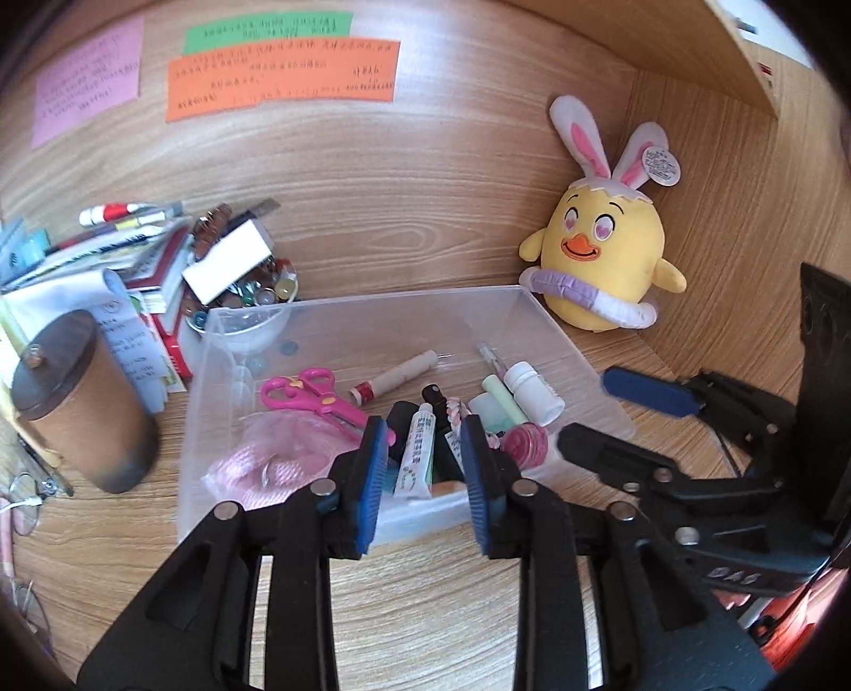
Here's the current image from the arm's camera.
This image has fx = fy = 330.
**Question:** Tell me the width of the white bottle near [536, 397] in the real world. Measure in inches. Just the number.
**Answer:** 1.1

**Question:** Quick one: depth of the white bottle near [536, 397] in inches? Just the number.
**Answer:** 9.0

